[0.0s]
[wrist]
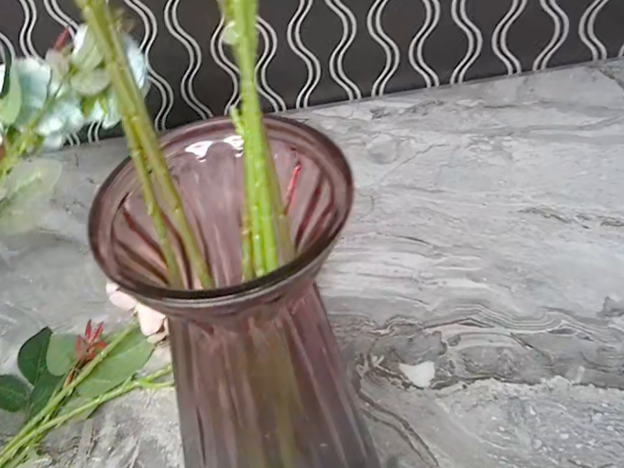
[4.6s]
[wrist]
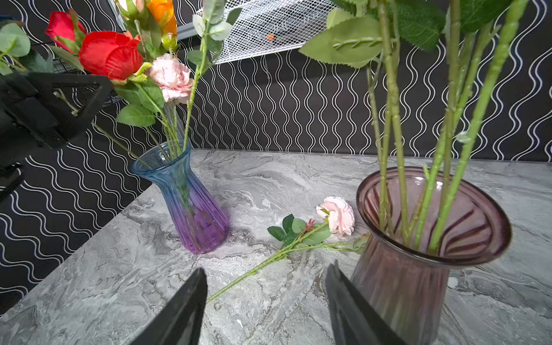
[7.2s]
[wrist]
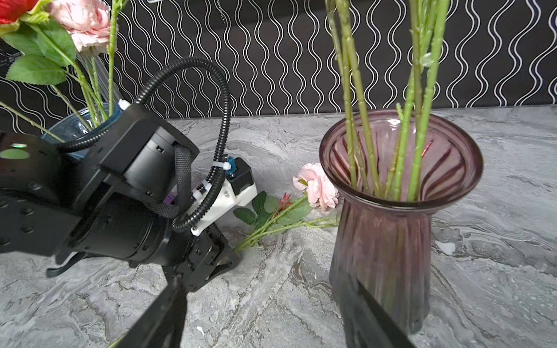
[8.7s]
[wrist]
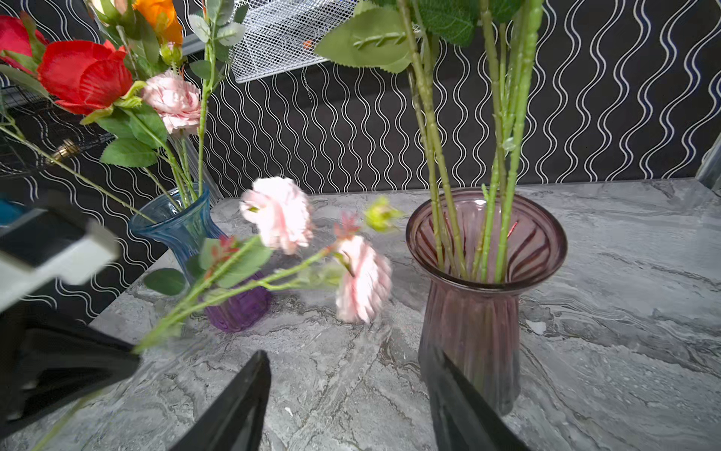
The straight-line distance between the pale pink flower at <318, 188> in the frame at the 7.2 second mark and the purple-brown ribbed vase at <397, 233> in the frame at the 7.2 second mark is 20.8 cm.
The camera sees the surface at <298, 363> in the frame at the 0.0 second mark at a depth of 24.8 cm.
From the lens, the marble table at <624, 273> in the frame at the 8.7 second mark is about 34.2 cm away.
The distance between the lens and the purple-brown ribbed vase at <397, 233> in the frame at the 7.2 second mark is 18.5 cm.
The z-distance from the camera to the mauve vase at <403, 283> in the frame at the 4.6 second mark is 17.2 cm.
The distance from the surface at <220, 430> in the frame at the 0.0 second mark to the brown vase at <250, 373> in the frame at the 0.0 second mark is 3.9 cm.
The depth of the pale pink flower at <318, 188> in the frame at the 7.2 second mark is 39.1 cm.
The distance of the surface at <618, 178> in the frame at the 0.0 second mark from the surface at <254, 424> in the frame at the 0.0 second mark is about 39.6 cm.
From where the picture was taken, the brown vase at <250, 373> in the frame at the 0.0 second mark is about 23.6 cm away.
